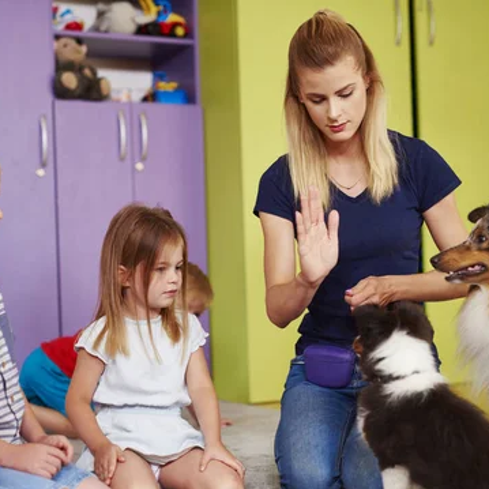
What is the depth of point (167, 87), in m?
4.316
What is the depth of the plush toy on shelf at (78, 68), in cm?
403.9
